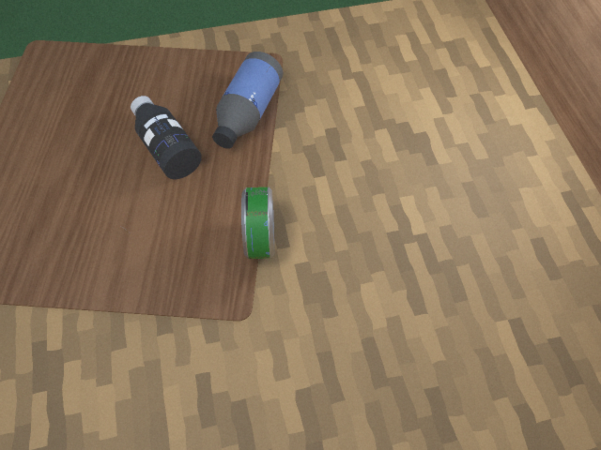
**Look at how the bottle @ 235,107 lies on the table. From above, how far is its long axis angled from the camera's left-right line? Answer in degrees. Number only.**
69

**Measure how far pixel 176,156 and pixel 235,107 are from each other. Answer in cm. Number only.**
10.4

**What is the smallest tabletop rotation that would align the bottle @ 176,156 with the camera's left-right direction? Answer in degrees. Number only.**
56

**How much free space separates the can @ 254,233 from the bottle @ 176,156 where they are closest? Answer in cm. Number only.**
9.7

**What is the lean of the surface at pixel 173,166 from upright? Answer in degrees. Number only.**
0

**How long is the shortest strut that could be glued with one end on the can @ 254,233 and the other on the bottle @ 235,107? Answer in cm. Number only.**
9.2

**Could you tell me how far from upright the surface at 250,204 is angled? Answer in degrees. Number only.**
89

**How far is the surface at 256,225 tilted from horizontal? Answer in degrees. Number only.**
35

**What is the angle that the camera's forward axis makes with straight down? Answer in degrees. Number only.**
31

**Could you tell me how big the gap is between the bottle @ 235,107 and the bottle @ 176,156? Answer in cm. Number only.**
2.6

